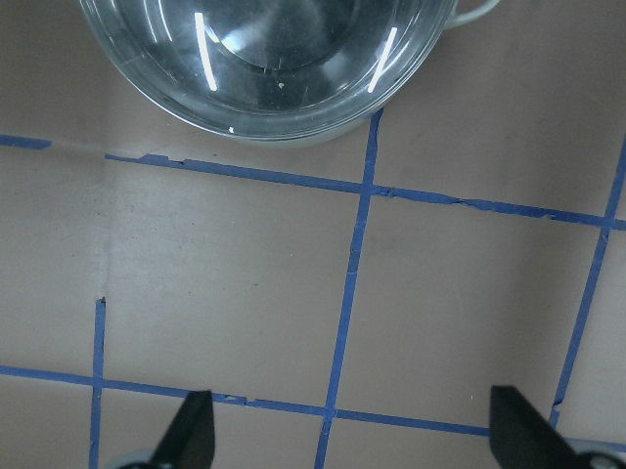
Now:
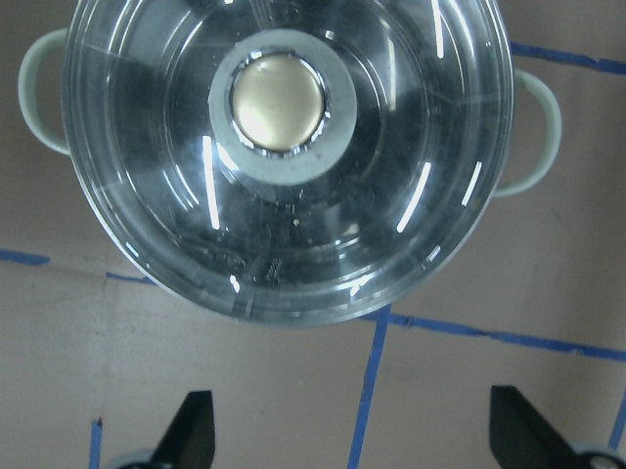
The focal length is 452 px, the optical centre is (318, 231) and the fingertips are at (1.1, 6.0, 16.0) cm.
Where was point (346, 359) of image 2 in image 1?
[333, 230]
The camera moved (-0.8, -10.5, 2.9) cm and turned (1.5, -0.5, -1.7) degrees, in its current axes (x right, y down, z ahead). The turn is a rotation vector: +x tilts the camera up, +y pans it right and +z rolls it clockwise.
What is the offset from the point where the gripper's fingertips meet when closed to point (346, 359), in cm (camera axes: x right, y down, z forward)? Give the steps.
In image 1: (333, 230)
Lens distortion: small
With the camera's turn undone = (333, 230) rotated by (-1.5, 0.5, 1.7) degrees = (337, 242)
Shift in y = 242 - 359 = -117 px
Pixels from centre = 242 - 231 = 11 px
Depth = (focal length * move down - pixels from centre * move ahead) / shift = (452 * (-10.5) - 11 * 2.9) / (-117) = (-4746 - 31.9) / (-117) = -4777.9 / (-117) = 40.8 cm
Right of the camera = (x - centre x) * depth / focal length = (346 - 318) * 40.8 / 452 = 2.5 cm
Down from the camera = (y - centre y) * depth / focal length = (359 - 231) * 40.8 / 452 = 11.6 cm
Offset = (right, down, depth) - fingertips = (2.5, 11.6, 40.8) - (1.1, 6.0, 16.0) = (1.4, 5.6, 24.8) cm
Between the fingers? no
